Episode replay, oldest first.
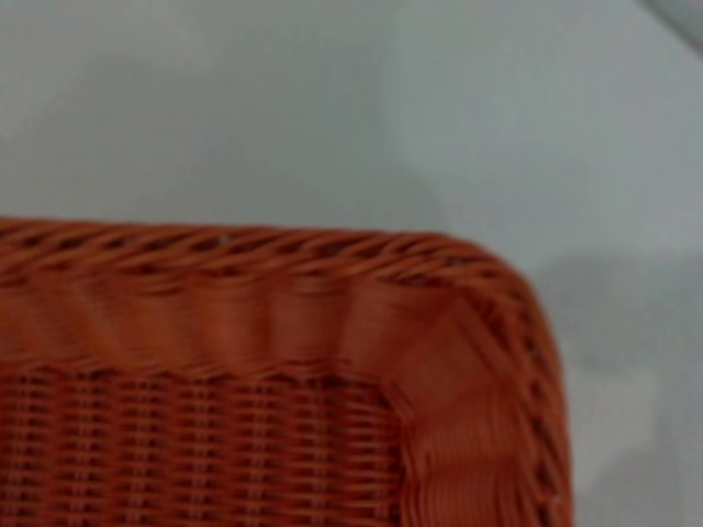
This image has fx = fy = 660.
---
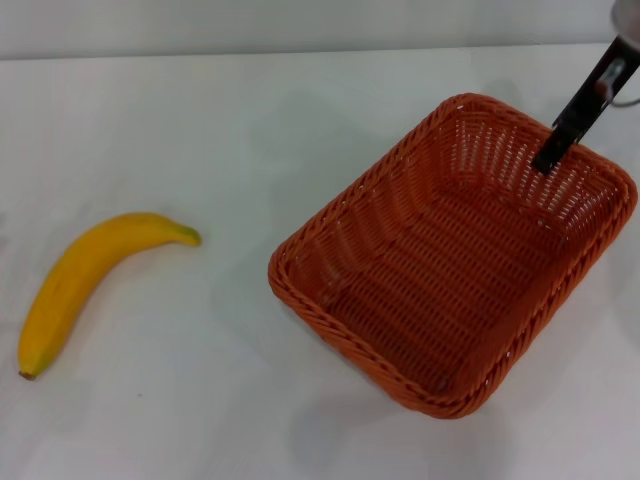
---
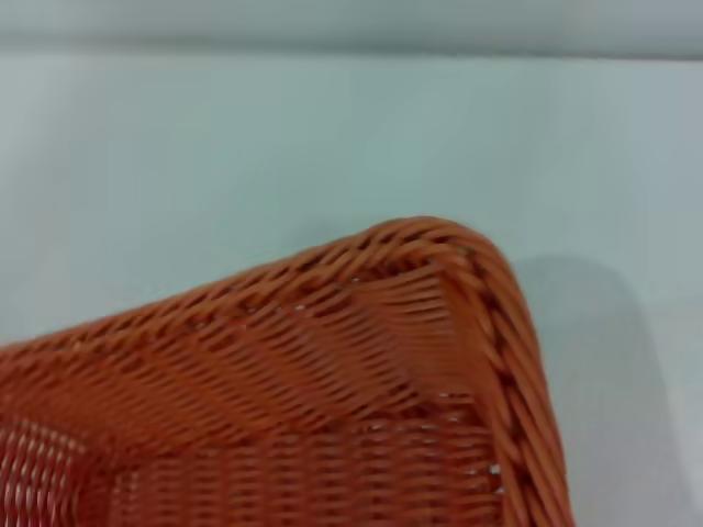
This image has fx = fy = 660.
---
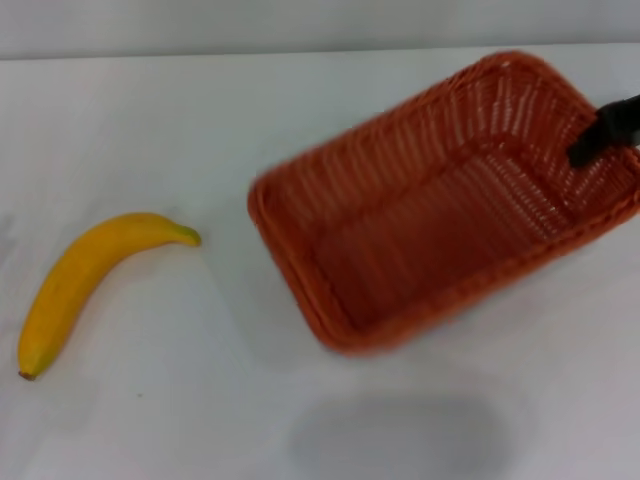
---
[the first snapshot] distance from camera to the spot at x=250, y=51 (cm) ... 30
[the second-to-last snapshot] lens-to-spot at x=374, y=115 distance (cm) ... 39
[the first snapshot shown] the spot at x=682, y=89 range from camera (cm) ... 33
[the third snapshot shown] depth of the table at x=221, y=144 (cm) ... 41
